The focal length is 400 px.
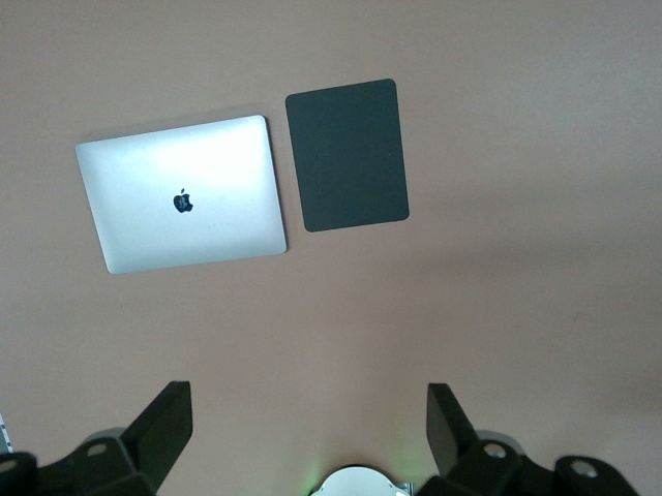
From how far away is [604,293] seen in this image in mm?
635

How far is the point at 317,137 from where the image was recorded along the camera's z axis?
60.2 cm

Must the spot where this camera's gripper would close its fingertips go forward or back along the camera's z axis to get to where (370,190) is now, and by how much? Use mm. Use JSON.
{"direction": "forward", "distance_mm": 452}

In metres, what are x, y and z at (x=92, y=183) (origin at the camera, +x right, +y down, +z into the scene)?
(-0.385, -0.110, 0.634)

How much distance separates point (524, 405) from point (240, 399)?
19.58 inches

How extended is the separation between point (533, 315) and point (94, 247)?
0.731 m

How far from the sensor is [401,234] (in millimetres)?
630

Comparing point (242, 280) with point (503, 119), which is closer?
point (503, 119)

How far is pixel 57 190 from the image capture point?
2.109 feet

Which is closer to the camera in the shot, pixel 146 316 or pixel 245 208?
pixel 245 208

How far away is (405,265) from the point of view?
2.103 feet

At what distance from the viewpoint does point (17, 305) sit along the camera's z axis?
2.274 feet

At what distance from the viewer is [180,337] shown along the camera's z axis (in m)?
0.691

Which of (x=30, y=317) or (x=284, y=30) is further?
(x=30, y=317)

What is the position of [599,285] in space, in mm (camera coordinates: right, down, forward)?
(422, 53, 632)

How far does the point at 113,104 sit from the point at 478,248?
60.6cm

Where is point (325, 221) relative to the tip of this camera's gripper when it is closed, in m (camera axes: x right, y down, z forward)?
(-0.004, -0.111, 0.467)

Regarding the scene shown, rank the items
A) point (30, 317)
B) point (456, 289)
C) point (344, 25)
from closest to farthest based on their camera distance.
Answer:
point (344, 25), point (456, 289), point (30, 317)

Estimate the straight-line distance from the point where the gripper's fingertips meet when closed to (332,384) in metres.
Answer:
0.559

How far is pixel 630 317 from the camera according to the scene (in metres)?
0.642

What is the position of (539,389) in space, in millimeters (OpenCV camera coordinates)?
(350, 233, 679)

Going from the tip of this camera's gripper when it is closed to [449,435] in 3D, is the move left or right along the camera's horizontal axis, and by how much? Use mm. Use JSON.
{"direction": "right", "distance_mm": 45}

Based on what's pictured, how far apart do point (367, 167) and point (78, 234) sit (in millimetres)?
487

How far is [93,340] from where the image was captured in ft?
2.300

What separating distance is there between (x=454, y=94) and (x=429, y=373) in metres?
0.449

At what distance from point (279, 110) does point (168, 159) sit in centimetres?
19.0

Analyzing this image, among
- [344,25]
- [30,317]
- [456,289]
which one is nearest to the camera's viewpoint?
[344,25]
